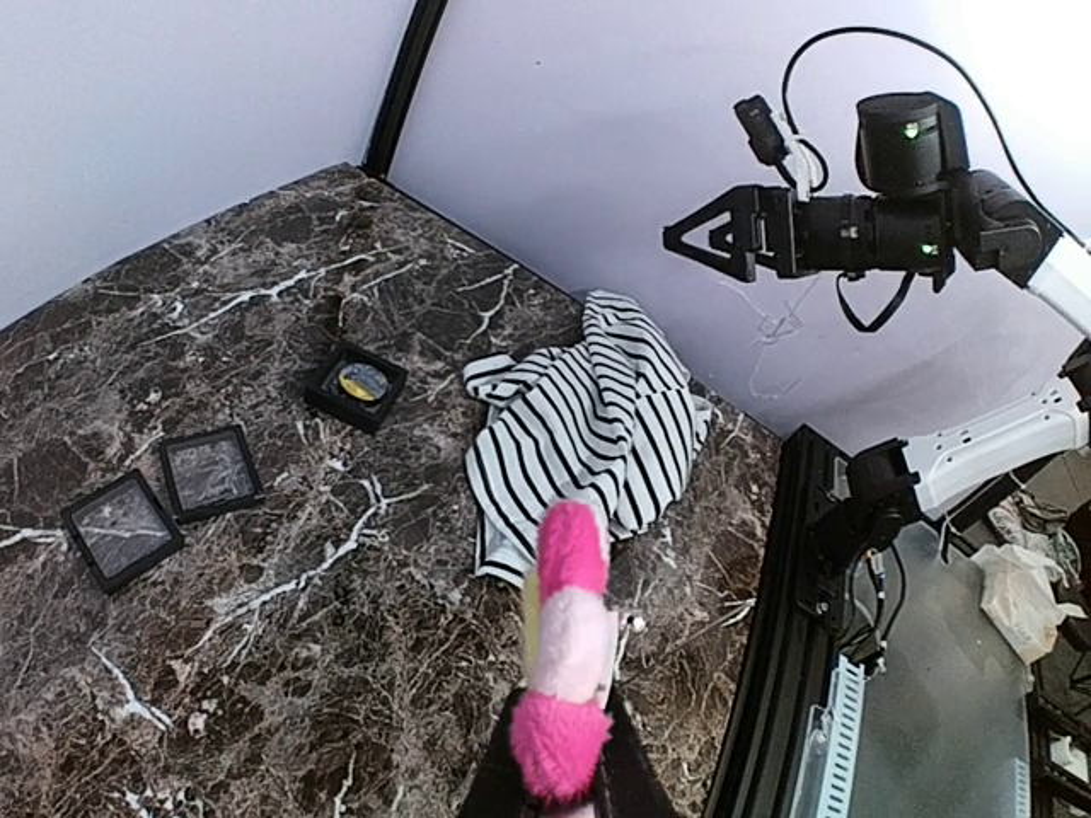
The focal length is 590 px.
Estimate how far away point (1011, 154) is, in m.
0.455
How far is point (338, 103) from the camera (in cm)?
64.8
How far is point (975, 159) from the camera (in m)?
0.480
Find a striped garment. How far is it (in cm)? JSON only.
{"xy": [597, 421], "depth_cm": 53.1}
